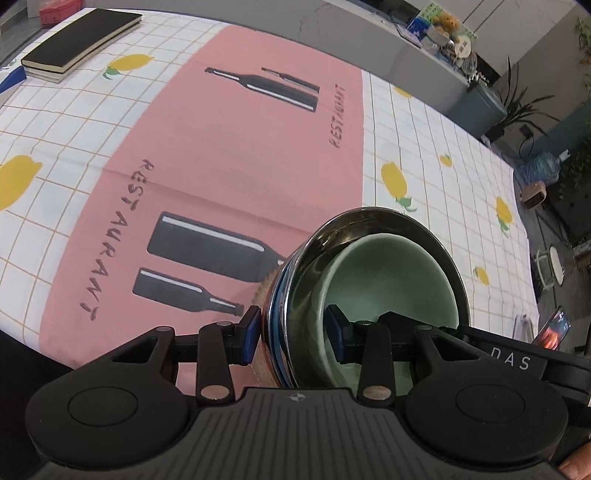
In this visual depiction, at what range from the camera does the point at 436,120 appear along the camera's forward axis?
51.9 centimetres

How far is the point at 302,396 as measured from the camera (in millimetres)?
60

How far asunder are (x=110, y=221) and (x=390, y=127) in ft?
1.439

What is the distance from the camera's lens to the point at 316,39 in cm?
116.0

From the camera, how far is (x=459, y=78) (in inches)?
46.09

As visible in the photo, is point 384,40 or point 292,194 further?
point 384,40

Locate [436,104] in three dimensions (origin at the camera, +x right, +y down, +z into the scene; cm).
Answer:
(86.2, -87.8, 137.5)

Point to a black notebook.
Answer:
(78, 37)

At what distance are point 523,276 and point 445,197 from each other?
291 millimetres

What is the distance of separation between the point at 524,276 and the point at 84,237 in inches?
29.55

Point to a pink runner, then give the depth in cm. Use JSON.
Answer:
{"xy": [229, 148], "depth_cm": 29.0}

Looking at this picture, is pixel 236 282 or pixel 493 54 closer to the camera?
pixel 236 282

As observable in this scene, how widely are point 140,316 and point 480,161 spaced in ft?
2.380

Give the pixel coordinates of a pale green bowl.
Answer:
(392, 273)

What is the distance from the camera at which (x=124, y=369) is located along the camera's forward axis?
6.2cm

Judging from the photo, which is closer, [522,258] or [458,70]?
[522,258]

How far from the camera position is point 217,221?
0.254 metres

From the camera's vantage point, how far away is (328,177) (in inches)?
12.78

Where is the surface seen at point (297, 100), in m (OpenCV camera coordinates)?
(0.002, -0.214, 0.363)

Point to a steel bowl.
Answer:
(332, 240)

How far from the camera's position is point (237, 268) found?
0.805 ft
